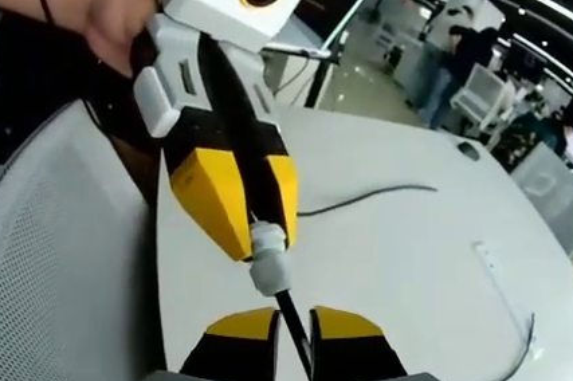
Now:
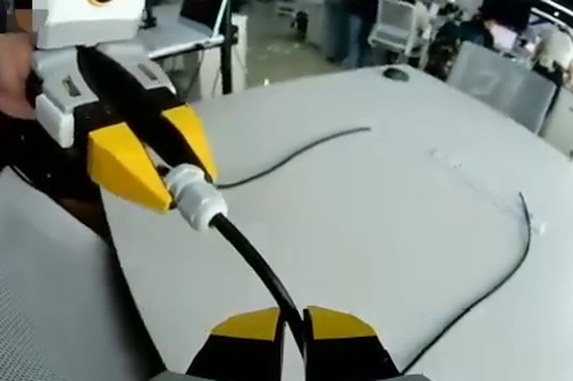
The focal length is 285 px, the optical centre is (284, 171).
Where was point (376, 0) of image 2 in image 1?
[471, 65]
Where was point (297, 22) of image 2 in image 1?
[390, 55]
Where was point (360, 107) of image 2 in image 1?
[428, 172]
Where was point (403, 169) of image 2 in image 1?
[446, 250]
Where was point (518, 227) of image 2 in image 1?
[518, 345]
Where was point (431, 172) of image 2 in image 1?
[468, 262]
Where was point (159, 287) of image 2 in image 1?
[187, 277]
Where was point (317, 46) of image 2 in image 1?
[401, 85]
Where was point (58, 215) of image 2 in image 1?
[112, 167]
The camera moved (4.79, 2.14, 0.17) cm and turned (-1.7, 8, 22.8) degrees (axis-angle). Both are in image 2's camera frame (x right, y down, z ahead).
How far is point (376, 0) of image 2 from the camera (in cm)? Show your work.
Match in image 1: (471, 65)
Lens distortion: too large to triangulate
Estimated depth ≈ 259.2 cm
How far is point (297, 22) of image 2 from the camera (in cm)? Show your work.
Match in image 1: (390, 55)
Lens distortion: too large to triangulate
Estimated depth ≈ 404.0 cm
